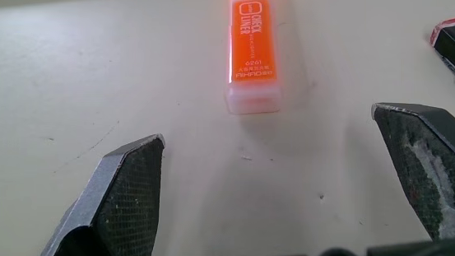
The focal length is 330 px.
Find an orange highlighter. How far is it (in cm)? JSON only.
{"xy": [253, 91], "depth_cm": 13.1}
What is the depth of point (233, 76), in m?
0.134
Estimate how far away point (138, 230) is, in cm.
7.6
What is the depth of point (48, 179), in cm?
12.7
